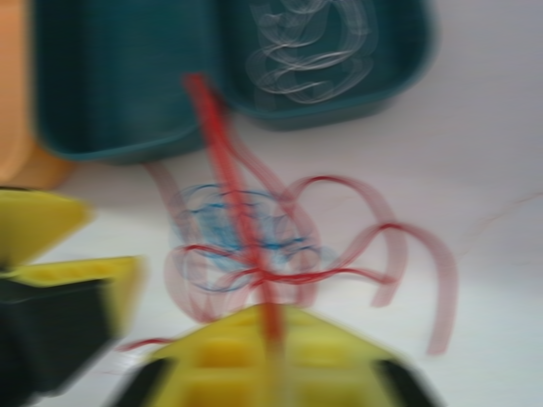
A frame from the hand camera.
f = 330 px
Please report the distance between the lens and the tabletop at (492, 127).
28.4 centimeters

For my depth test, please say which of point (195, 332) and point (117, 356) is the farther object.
point (117, 356)

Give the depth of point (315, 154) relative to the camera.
30.3 centimeters

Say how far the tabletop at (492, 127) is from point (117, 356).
39.0 centimeters

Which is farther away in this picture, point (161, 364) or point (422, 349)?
point (422, 349)

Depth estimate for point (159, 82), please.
33.2 centimeters

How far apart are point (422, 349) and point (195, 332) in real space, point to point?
25.5 centimeters

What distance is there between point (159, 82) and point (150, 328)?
23.8 centimeters

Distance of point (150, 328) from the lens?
30.2 centimeters

